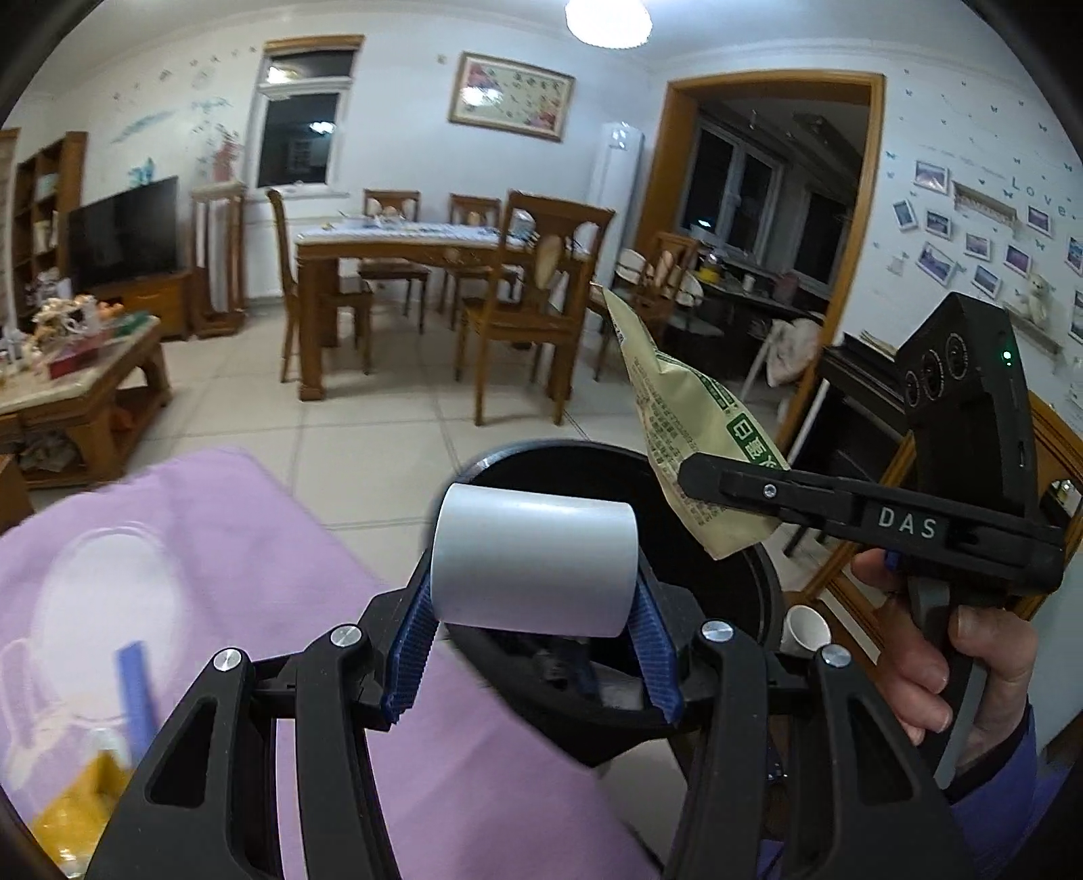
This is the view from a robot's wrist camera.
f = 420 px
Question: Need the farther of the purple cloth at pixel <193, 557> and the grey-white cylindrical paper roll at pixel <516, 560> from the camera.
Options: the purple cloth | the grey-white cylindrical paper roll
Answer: the purple cloth

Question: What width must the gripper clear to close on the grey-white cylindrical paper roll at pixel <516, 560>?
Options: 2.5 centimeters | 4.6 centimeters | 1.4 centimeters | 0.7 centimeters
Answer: 4.6 centimeters

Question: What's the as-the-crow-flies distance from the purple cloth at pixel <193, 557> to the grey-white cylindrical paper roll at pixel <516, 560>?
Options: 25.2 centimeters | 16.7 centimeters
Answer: 25.2 centimeters

